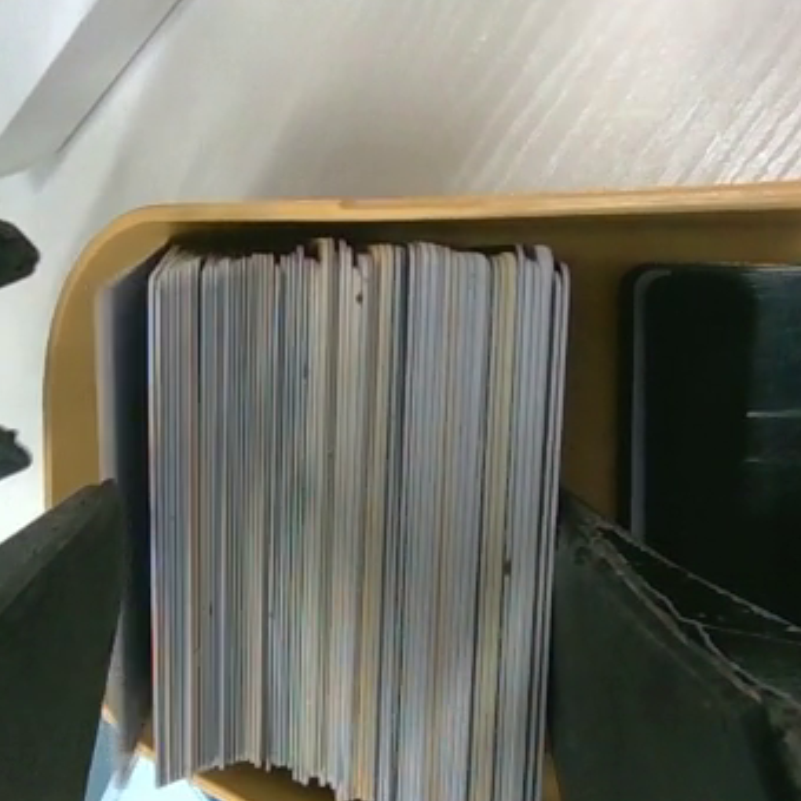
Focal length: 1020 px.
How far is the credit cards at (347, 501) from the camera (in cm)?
15.5
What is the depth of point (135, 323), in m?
0.162
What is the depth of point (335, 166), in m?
0.206
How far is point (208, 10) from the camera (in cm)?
22.9
